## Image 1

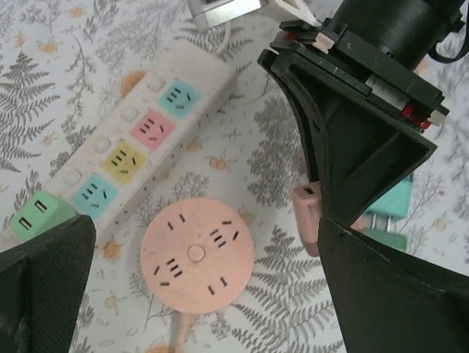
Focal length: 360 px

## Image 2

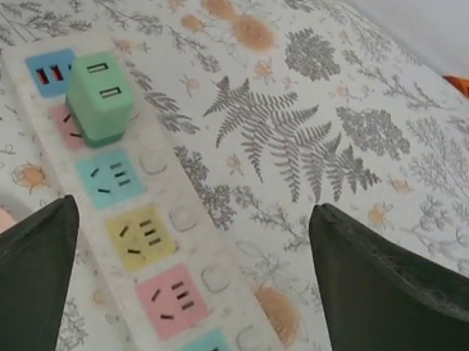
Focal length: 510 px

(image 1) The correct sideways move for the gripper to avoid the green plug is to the right.
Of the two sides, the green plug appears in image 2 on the left.
